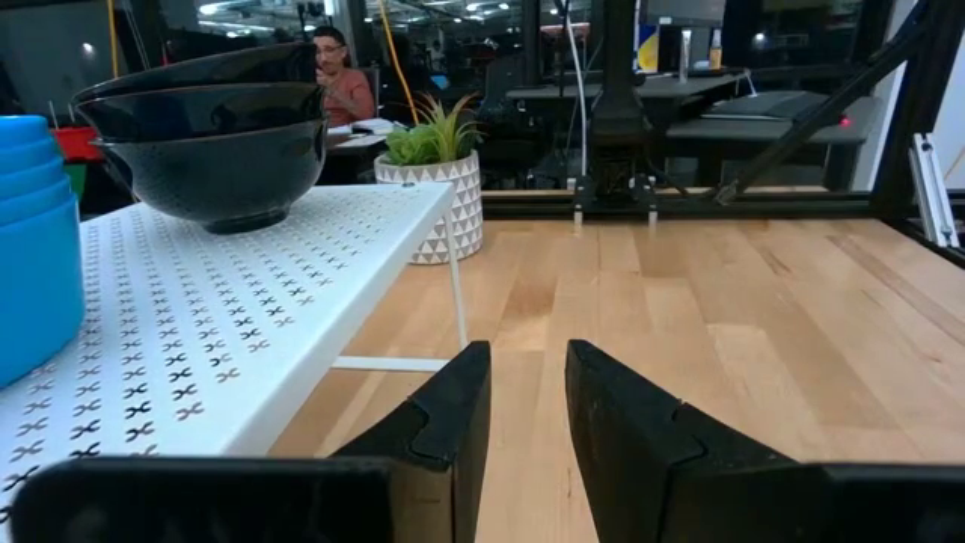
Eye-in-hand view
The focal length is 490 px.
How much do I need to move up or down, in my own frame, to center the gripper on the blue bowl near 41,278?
0.003 m up
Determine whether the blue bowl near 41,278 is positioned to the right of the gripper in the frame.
no
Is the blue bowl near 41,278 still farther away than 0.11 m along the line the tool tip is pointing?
no
